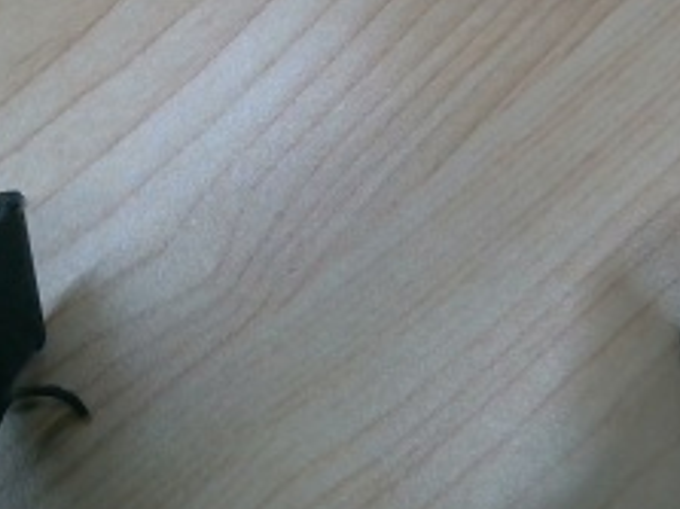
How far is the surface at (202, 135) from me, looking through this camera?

0.106 meters.

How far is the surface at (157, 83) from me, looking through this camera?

0.109 meters.

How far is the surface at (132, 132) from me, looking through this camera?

0.106 meters.

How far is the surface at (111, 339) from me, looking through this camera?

0.094 meters.

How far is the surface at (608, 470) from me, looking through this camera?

0.091 meters.

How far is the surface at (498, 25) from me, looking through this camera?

0.117 meters.

